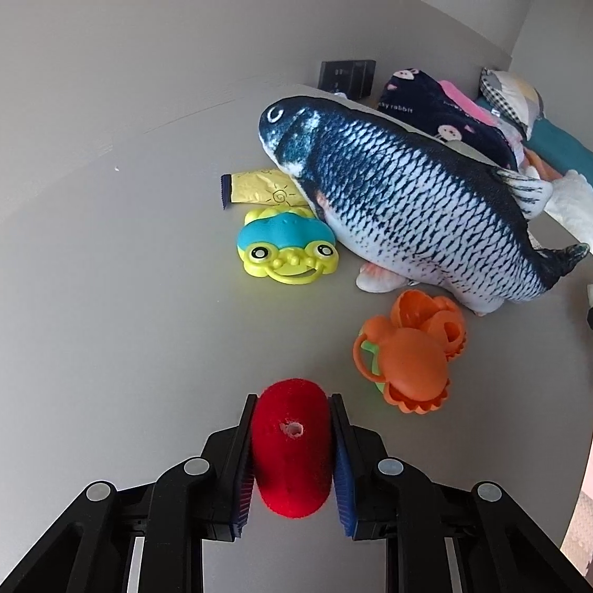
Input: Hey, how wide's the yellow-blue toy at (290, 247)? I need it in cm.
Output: 5.2 centimetres.
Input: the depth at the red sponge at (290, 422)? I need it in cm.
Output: 8.8 centimetres.
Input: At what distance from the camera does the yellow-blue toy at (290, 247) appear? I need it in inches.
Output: 6.4 inches.
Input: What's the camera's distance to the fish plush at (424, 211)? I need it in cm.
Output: 14.1 centimetres.
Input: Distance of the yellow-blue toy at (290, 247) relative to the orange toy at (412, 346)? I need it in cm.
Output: 7.9 centimetres.
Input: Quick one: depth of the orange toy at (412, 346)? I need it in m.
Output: 0.139 metres.
